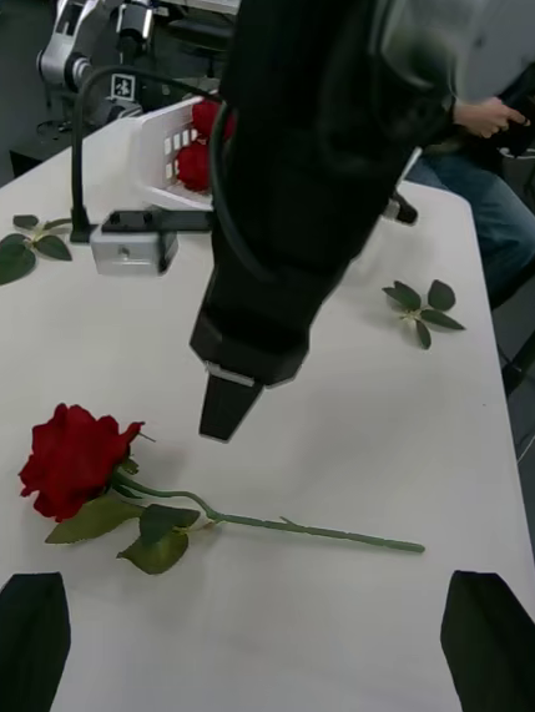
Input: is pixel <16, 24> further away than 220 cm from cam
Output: yep
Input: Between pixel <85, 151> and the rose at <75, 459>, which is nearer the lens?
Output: the rose at <75, 459>
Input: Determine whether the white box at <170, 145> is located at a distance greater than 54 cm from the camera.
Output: yep
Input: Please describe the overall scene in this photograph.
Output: A robotic workspace is shown, with a black robotic arm extending over a table on which a flower and several loose sprigs of leaves lie. A basket containing more flowers stands towards the back of the table. In the background, other robotic equipment and part of a seated person in jeans are visible.
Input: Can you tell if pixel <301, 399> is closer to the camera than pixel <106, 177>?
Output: yep
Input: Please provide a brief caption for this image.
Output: A robotic arm hovers above a table bearing a flower and scattered leaf sprigs.
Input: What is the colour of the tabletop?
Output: White.
